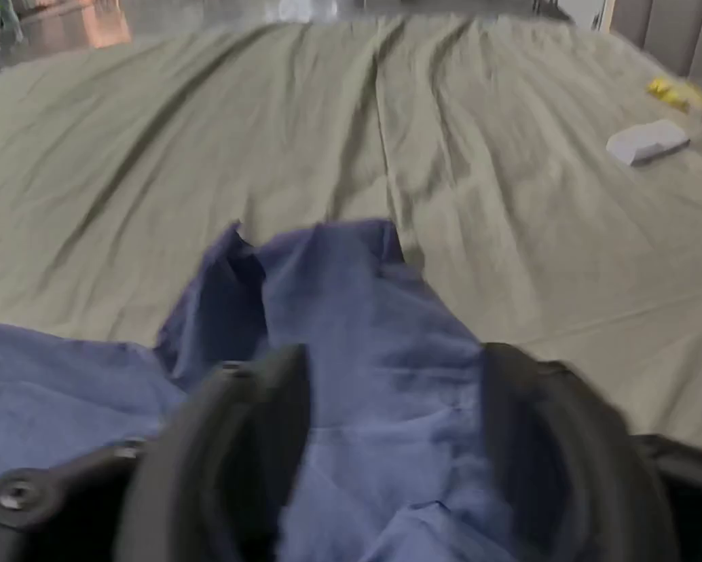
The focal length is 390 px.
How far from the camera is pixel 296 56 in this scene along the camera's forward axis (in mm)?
560

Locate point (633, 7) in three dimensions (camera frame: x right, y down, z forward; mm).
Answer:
(629, -575, 539)

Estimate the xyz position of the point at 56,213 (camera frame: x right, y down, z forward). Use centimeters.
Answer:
(-32.4, -5.1, 34.3)

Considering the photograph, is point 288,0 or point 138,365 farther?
point 288,0

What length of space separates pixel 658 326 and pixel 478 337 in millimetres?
147

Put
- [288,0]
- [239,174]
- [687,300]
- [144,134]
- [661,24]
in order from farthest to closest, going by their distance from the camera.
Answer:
1. [288,0]
2. [661,24]
3. [144,134]
4. [239,174]
5. [687,300]

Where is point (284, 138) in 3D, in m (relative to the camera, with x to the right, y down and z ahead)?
(-0.076, -0.155, 0.404)

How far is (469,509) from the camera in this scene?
0.602 feet

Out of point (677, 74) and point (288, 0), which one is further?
point (288, 0)

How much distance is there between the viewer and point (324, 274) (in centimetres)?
26.3

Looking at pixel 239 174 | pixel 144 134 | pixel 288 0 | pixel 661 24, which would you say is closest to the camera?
pixel 239 174

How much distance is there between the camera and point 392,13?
2.31 m

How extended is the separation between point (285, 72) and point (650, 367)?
578 millimetres

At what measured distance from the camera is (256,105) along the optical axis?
0.46 metres

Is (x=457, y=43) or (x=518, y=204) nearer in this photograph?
(x=518, y=204)

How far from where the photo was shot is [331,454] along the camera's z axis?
0.21 metres

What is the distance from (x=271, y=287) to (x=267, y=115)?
27.4cm

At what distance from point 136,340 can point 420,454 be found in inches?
8.08

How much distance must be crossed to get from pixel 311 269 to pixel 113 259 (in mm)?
189

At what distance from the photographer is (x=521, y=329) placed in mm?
252

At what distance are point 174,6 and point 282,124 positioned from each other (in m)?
4.15

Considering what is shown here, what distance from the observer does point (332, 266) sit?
264mm

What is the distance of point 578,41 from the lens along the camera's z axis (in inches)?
23.62
